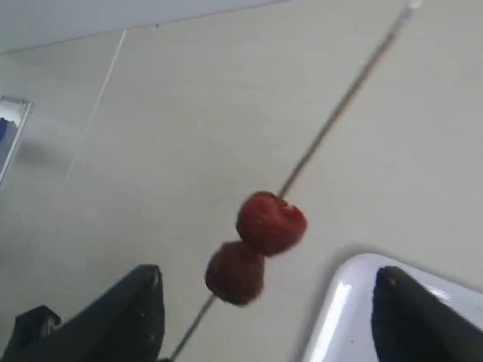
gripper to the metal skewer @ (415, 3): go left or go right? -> Right.
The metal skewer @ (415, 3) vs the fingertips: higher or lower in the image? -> Higher.
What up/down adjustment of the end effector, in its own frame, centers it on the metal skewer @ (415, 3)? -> 3.1 inches up.
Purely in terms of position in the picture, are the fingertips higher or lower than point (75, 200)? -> Lower.
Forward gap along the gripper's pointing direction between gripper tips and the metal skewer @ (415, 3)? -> 11.0 inches.
